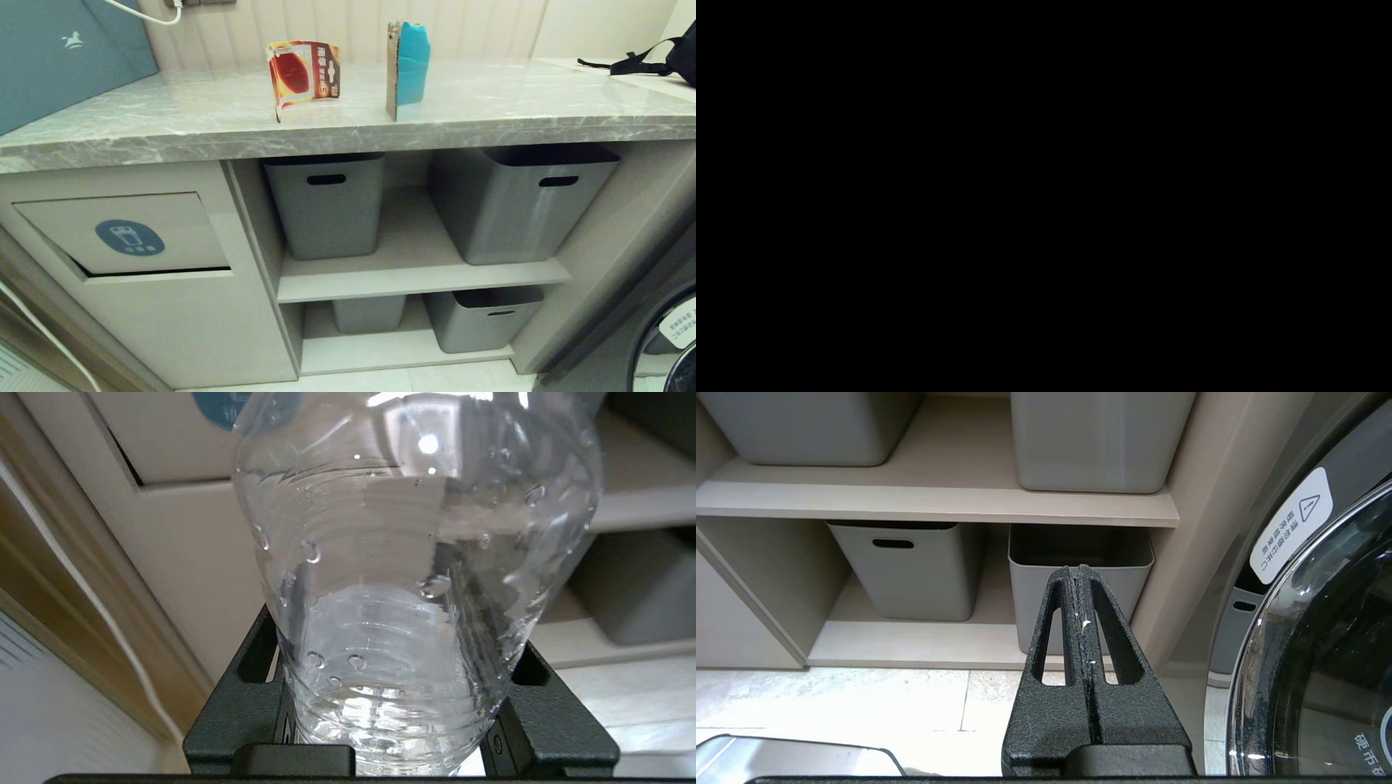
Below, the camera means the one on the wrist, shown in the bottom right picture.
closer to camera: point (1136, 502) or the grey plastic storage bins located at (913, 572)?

point (1136, 502)

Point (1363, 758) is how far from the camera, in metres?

0.239 metres

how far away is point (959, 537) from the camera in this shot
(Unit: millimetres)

690 millimetres

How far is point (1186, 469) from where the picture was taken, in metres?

0.496 metres

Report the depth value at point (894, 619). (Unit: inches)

34.0 inches

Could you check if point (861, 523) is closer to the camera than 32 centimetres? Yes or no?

no

